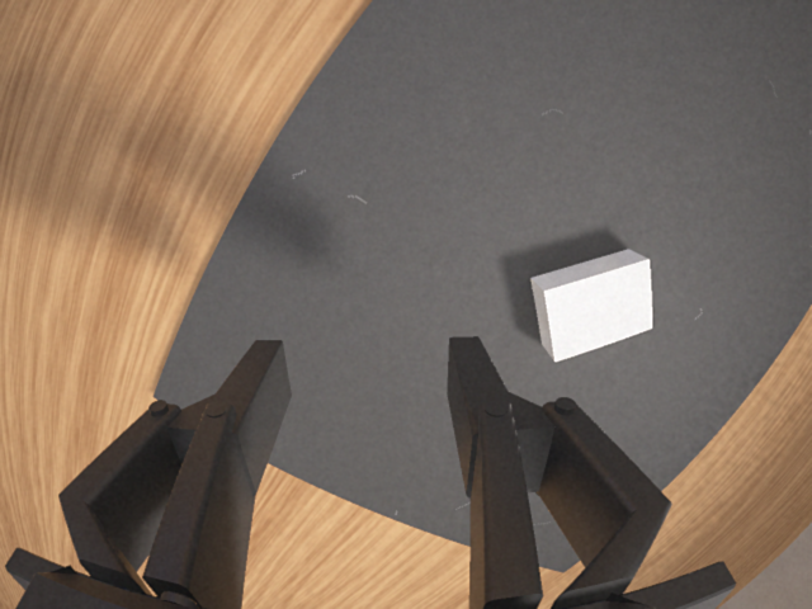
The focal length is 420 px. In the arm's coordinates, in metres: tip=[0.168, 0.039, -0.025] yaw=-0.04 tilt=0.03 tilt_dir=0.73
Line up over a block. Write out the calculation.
Block: pixel (593, 303)
Spot straight below the gripper: (371, 307)
Offset right in the picture ≈ 0.086 m
Offset up in the picture ≈ 0.005 m
Picture right, in the arm's axes = (cos(yaw), sin(yaw)) = (cos(-0.04), sin(-0.04)) = (0.999, -0.040)
Picture up, in the arm's axes = (-sin(yaw), cos(yaw)) = (0.040, 0.999)
Move = offset right × picture right + offset up × picture up = 0.086 × (0.999, -0.040) + 0.005 × (0.040, 0.999) = (0.086, 0.002) m
New position = tip + move = (0.168, 0.039) + (0.086, 0.002) = (0.254, 0.041) m
Length of the move = √(0.086² + 0.002²) = 0.086 m
Already lined up (within 0.02 m)? 0.086 ≥ 0.02, so no
